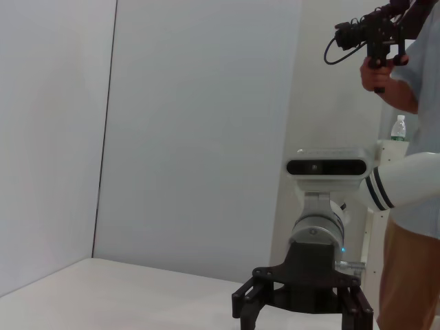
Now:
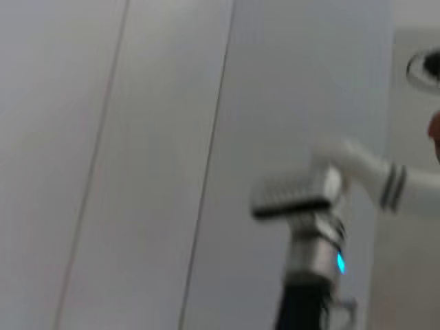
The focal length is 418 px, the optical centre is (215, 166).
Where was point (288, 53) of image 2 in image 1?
out of view
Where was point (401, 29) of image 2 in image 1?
out of view
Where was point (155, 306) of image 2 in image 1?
[63, 206]
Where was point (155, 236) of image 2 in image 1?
[56, 133]
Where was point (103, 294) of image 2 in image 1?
[0, 198]
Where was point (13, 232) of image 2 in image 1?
out of view
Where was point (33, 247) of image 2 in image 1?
out of view
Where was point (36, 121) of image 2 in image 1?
out of view
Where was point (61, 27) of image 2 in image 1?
out of view
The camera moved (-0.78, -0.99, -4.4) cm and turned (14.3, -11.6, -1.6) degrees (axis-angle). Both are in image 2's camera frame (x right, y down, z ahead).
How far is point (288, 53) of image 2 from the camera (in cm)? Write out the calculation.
In image 1: out of view, so can't triangulate
Depth ≈ 98.1 cm
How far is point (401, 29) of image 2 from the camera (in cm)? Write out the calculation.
In image 1: out of view, so can't triangulate
Depth ≈ 185.6 cm
